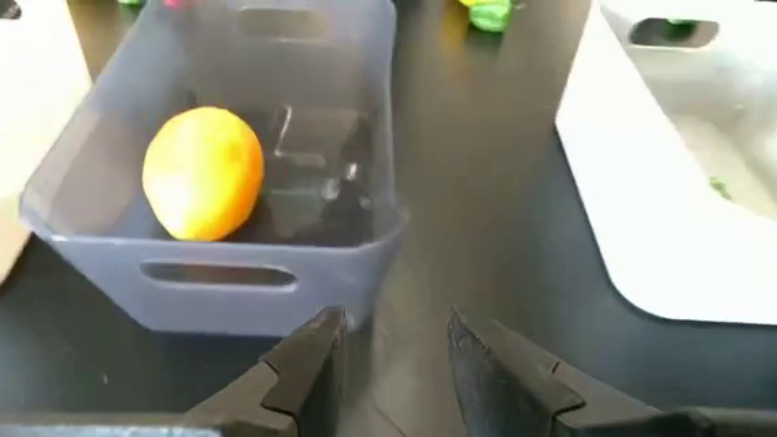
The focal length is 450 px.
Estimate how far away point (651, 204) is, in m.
0.201
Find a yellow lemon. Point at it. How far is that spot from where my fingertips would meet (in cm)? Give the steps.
Where the fingertips would meet: pixel (403, 328), depth ≈ 11.0 cm
Yellow lemon: pixel (204, 162), depth ≈ 20.4 cm
Ahead = object depth − fingertip depth = 20.4 − 11.0 = 9.4 cm
Right of the fingertips ≈ -8.3 cm
Down from the fingertips ≈ -6.0 cm
Total distance = √(ahead² + right² + down²) = √(9.4² + (-8.3)² + (-6.0)²) = 13.9 cm
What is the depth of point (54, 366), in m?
0.200
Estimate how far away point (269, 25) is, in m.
0.274
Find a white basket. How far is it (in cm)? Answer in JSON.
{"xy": [10, 62], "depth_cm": 28.7}
